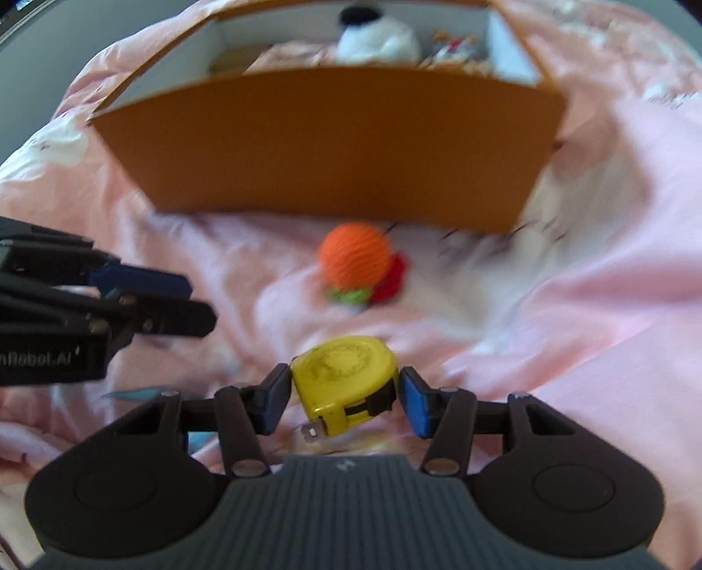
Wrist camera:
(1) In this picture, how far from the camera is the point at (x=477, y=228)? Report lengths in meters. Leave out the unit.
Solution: 0.207
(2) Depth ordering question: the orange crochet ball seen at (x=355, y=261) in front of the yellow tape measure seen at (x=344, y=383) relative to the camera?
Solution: no
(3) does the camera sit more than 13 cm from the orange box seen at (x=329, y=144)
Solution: yes
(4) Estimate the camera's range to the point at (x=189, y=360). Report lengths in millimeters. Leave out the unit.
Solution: 187
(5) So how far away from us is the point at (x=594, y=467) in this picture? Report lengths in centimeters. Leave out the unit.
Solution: 4.4
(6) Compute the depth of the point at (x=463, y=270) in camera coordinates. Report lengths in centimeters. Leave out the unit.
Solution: 21.1
